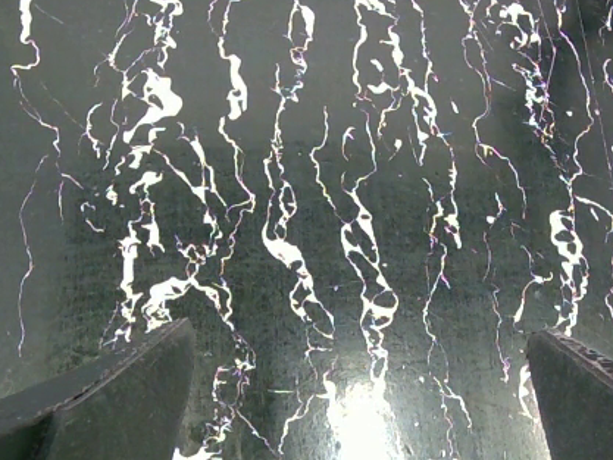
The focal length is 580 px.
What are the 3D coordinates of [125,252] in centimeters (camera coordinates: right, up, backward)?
(-11.6, -1.5, -38.8)

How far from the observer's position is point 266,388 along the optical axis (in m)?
0.37

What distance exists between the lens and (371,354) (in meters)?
0.38

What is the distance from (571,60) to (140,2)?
350mm

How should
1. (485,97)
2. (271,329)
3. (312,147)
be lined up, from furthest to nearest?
(485,97) → (312,147) → (271,329)

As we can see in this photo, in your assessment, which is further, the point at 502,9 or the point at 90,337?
the point at 502,9

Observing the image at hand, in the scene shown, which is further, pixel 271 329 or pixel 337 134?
pixel 337 134

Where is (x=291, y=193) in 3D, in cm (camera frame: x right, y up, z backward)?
(-0.9, 2.5, -41.3)

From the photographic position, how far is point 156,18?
444 millimetres

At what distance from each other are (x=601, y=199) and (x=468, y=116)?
0.419 feet

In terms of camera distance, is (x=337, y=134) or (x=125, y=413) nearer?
(x=125, y=413)

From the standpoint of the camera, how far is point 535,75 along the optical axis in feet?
1.54

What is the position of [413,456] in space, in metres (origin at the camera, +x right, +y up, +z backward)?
(0.071, -0.150, -0.365)

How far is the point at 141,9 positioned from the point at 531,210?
328 mm

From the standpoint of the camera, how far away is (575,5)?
1.637 ft

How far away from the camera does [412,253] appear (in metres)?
0.41

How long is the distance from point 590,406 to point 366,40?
0.40 m

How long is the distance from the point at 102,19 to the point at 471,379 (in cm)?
36.8

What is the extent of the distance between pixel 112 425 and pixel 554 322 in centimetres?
37.5

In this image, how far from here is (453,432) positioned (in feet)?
1.22

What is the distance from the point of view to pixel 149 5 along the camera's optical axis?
17.58 inches

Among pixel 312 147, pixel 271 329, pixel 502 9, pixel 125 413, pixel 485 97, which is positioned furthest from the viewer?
pixel 502 9

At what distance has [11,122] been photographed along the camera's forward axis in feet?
1.33
